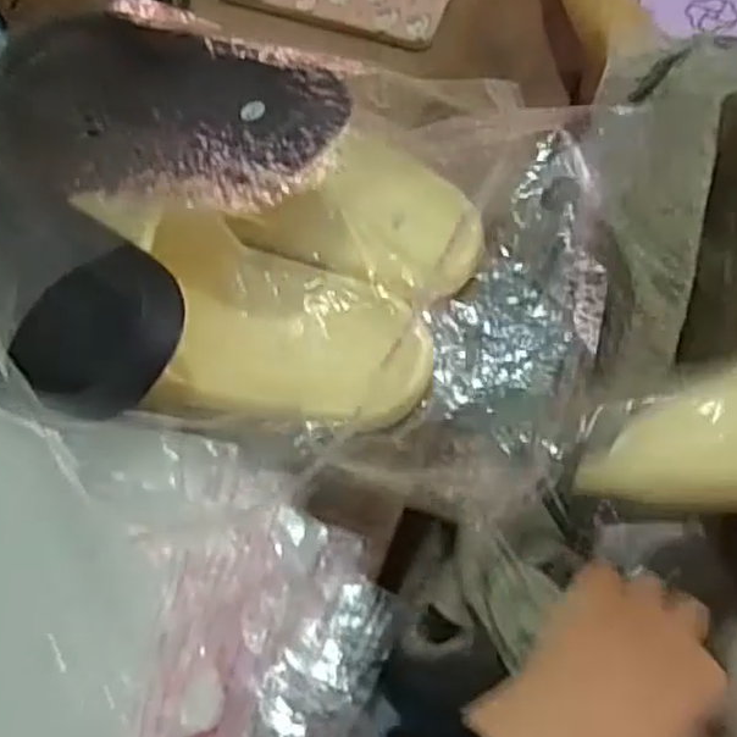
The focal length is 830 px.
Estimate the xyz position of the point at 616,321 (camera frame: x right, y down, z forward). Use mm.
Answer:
(149, -28, 486)

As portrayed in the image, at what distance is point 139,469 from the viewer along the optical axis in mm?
404

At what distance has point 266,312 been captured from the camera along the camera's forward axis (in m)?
0.472

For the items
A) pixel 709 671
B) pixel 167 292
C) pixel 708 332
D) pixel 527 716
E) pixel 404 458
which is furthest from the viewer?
pixel 708 332

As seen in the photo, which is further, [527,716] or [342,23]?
[342,23]

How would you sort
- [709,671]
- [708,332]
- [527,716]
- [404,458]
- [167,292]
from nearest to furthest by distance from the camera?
1. [527,716]
2. [709,671]
3. [167,292]
4. [404,458]
5. [708,332]

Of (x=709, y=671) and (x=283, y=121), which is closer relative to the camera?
(x=709, y=671)

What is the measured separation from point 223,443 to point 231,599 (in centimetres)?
7.3

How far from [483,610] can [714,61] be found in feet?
1.049

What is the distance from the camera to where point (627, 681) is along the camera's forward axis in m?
0.334

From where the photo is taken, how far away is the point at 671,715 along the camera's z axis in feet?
1.131

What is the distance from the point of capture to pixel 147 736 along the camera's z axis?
0.377 metres

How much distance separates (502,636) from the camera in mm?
393

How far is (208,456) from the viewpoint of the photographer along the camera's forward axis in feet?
1.330

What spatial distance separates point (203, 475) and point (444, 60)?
324 millimetres

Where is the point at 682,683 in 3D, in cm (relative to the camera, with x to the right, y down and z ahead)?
(13.5, 13.5, 35.4)

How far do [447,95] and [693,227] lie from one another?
0.164 m

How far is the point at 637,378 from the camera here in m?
0.476

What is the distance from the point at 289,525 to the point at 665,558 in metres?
0.357

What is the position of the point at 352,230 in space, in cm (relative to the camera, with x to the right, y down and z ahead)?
(-0.9, -8.3, 49.3)

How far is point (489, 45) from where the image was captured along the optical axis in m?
0.556

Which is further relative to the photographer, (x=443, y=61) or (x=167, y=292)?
(x=443, y=61)

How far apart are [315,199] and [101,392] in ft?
0.554
